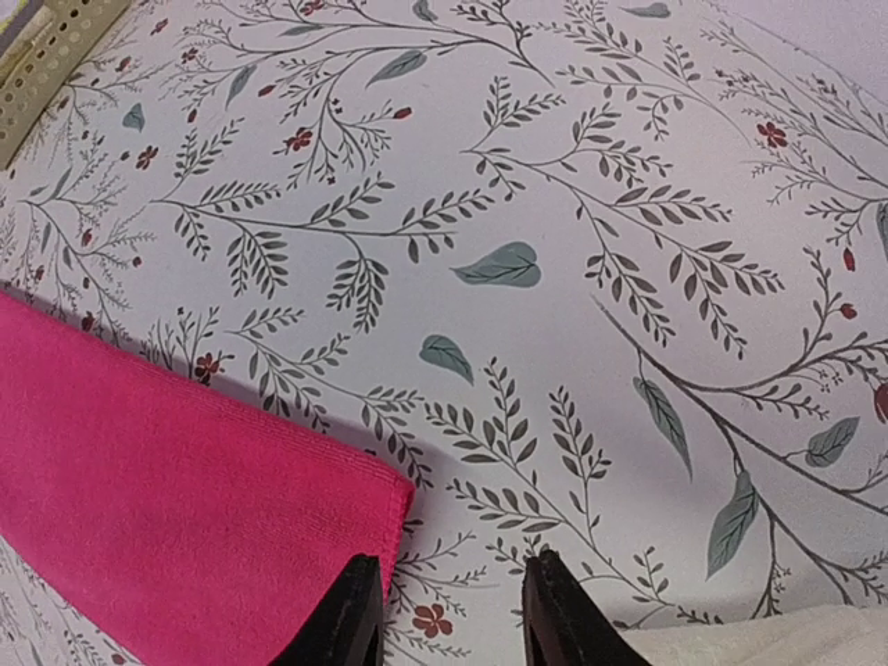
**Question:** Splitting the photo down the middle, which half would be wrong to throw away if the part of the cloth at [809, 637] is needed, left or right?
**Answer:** Right

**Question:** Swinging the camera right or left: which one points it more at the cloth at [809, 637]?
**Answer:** Right

